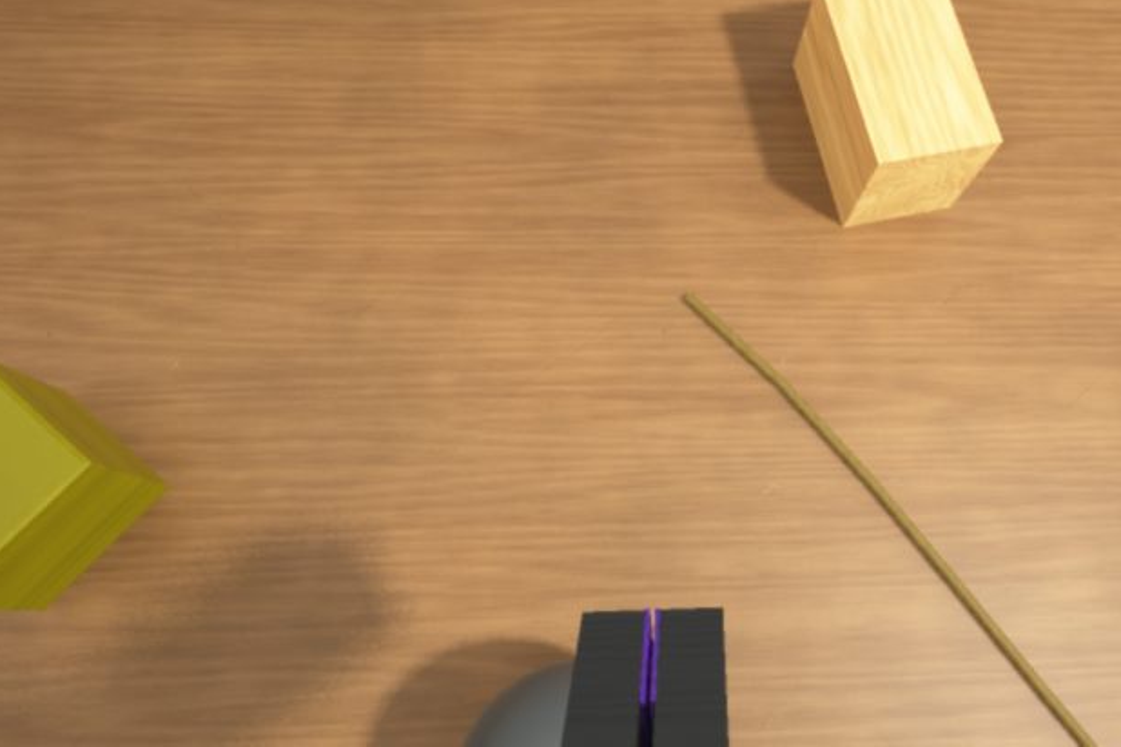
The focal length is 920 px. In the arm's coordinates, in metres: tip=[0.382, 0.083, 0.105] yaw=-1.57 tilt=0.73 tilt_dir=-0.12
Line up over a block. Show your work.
Block: pixel (22, 490)
Spot straight below the gripper: (641, 647)
Offset right in the picture ~ -0.139 m
Offset up in the picture ~ 0.039 m
Picture right, in the arm's axes = (cos(yaw), sin(yaw)) = (cos(-1.57), sin(-1.57)) = (0.001, -1.000)
Picture up, in the arm's axes = (-sin(yaw), cos(yaw)) = (1.000, 0.001)
Move = offset right * picture right + offset up * picture up = -0.139 * (0.001, -1.000) + 0.039 * (1.000, 0.001) = (0.039, 0.139) m
Target = tip + move = (0.382, 0.083) + (0.039, 0.139) = (0.421, 0.222) m
Length of the move = sqrt(0.039**2 + 0.139**2) = 0.144 m
Already lined up (within 0.02 m)? 0.144 >= 0.02, so no
